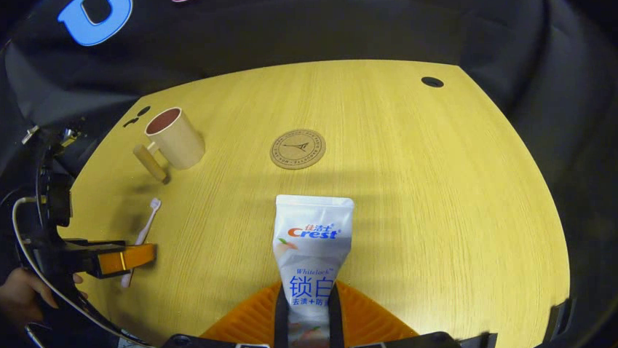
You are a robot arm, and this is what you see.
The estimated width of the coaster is 4 inches.
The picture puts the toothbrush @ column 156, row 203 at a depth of 14 inches.
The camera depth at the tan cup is 14 inches.
